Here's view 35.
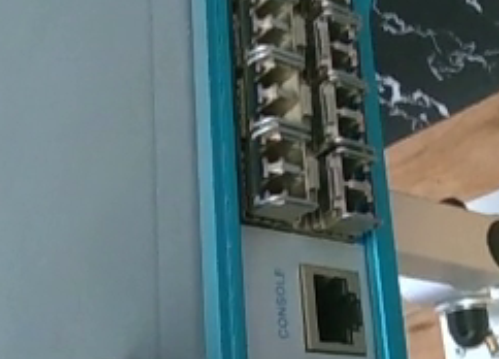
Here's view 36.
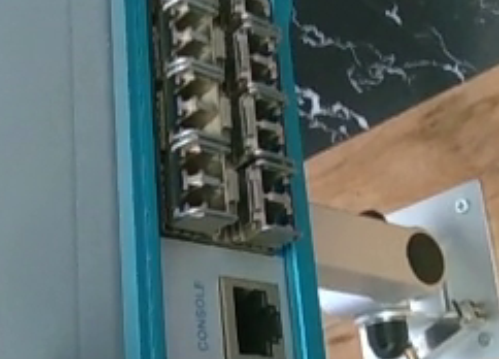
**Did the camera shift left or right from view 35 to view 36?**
right

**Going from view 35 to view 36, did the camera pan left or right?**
right

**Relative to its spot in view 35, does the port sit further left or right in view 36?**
left

